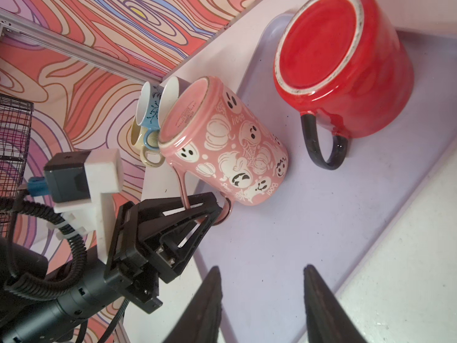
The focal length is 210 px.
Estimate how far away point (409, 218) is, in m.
0.163
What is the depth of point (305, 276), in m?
0.087
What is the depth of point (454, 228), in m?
0.144
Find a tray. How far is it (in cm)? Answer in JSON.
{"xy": [320, 222], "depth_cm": 21.3}
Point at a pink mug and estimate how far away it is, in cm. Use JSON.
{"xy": [218, 144], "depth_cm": 18.3}
